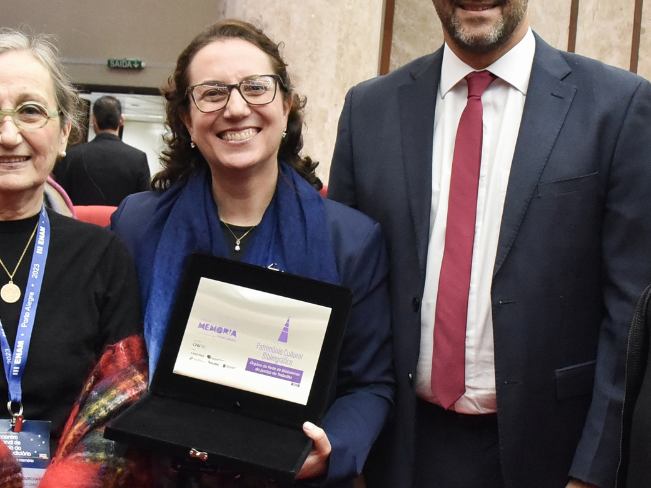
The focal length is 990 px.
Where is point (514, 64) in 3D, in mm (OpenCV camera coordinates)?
(375, -357, 1934)

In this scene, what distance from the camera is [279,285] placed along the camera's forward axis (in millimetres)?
1658

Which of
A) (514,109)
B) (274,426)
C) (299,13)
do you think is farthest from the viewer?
(299,13)

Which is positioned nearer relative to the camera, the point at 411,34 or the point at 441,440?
the point at 441,440

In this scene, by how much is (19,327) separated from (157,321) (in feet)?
0.73

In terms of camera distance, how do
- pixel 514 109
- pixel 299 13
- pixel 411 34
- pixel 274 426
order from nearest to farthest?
1. pixel 274 426
2. pixel 514 109
3. pixel 299 13
4. pixel 411 34

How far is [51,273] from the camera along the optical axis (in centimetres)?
175

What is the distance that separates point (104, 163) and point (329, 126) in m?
1.33

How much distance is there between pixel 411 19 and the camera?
679cm

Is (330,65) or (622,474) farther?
(330,65)

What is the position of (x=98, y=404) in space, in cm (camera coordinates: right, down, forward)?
(-37, 26, 166)

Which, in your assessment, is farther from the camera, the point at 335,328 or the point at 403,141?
the point at 403,141

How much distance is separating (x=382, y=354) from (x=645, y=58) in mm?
5444

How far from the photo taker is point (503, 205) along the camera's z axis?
1.85 metres

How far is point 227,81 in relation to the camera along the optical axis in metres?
1.83

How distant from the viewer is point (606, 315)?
185 centimetres

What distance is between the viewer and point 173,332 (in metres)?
1.70

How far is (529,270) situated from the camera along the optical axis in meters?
1.81

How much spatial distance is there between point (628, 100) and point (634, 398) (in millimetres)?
569

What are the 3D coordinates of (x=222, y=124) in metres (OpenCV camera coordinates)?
(-0.19, -0.22, 1.83)

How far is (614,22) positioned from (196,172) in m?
5.43

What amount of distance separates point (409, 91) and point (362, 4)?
10.8 feet

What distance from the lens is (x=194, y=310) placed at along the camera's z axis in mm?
1683
